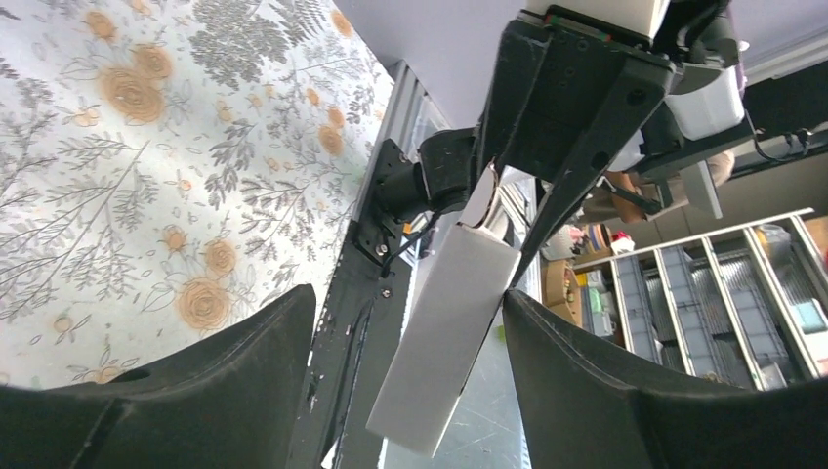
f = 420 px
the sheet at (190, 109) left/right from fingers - left 195 millimetres
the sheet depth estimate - 363 millimetres
